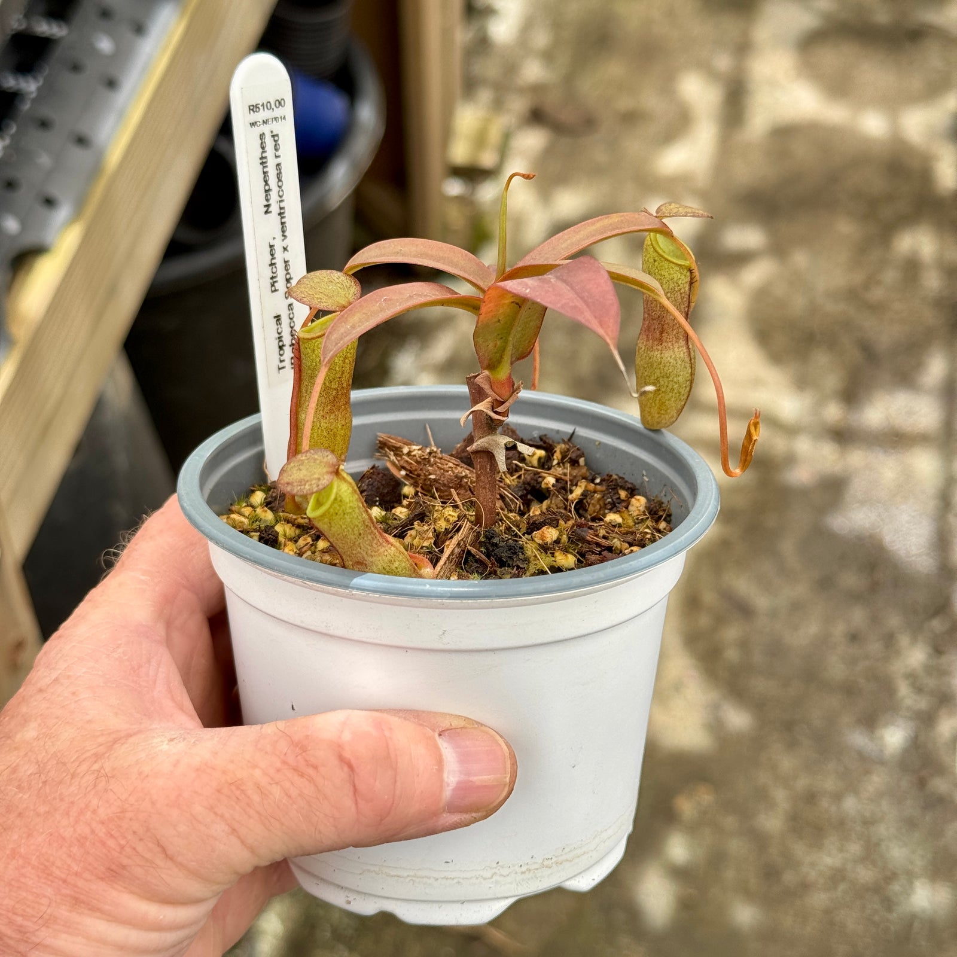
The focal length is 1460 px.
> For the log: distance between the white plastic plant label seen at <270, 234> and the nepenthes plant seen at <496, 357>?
2.6 inches
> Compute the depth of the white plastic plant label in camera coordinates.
13.5 inches
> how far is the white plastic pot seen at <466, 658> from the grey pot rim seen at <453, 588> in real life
1.0 inches
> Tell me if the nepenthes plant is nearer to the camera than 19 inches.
yes
